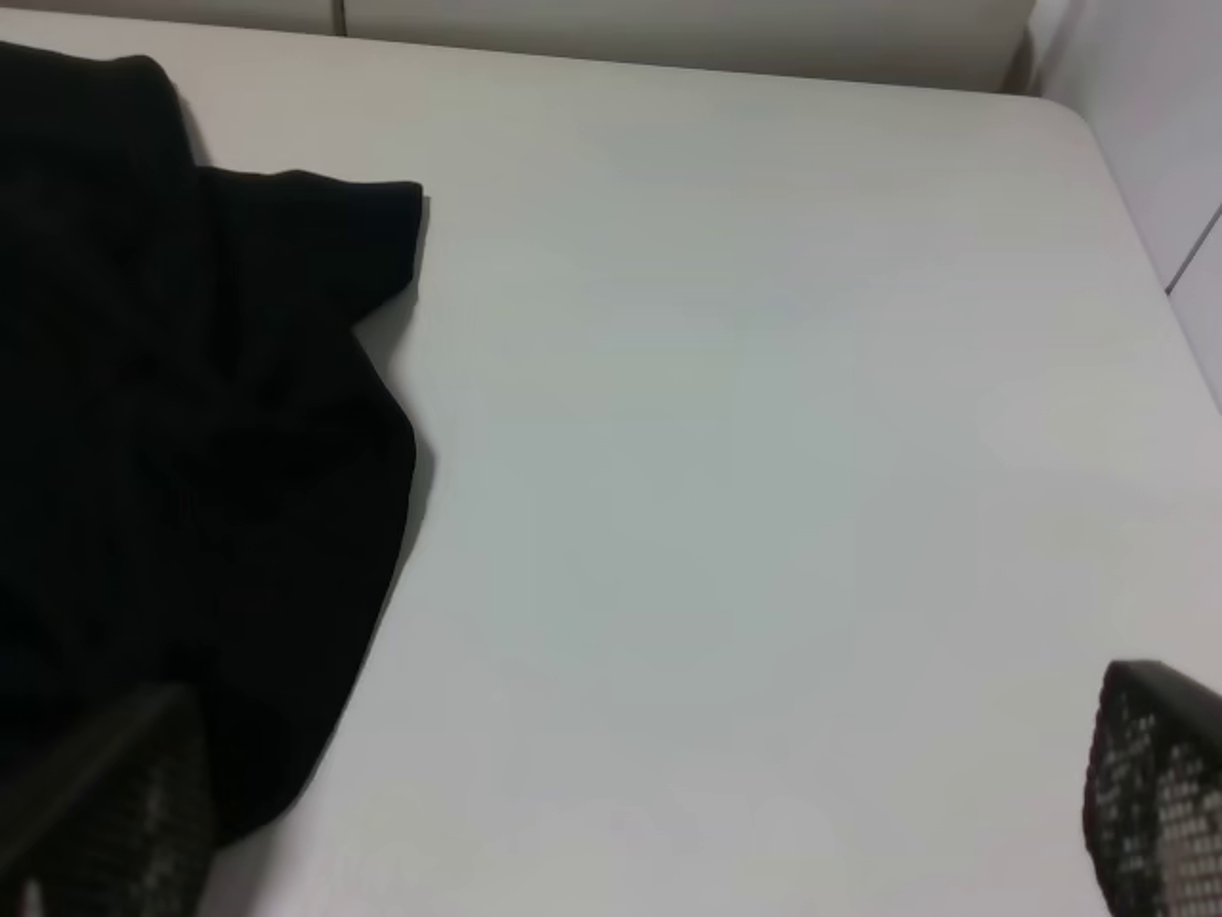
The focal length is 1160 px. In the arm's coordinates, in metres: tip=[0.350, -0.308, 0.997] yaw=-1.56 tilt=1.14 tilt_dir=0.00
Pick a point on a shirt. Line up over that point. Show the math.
Shirt: pixel (174, 461)
Where the gripper would land: below the picture
Offset right in the picture ~ -0.146 m
Offset up in the picture ~ 0.231 m
Picture right, in the arm's axes = (cos(yaw), sin(yaw)) = (cos(-1.56), sin(-1.56)) = (0.011, -1.000)
Picture up, in the arm's axes = (-sin(yaw), cos(yaw)) = (1.000, 0.011)
Move = offset right * picture right + offset up * picture up = -0.146 * (0.011, -1.000) + 0.231 * (1.000, 0.011) = (0.229, 0.149) m
Target = tip + move = (0.350, -0.308) + (0.229, 0.149) = (0.579, -0.159) m
Distance to move = sqrt(0.229**2 + 0.149**2) = 0.273 m
Lined up already (within 0.02 m)? 0.273 >= 0.02, so no
